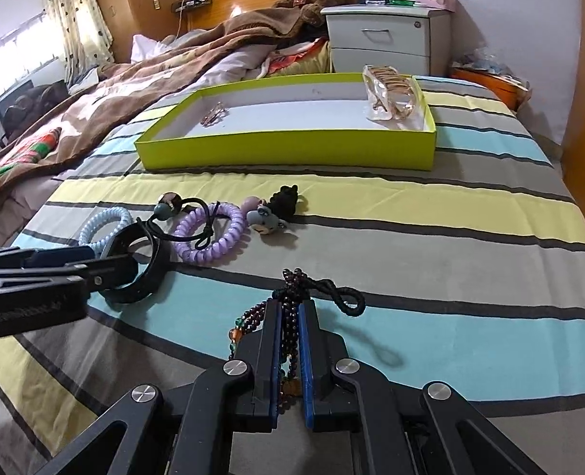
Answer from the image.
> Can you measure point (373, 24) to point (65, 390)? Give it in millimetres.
1126 millimetres
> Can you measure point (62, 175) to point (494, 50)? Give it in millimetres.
1576 millimetres
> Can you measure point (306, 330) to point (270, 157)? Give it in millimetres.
171 millimetres
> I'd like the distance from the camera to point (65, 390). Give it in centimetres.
12.1 centimetres
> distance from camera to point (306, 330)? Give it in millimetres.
92 millimetres
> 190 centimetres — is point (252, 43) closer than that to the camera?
yes
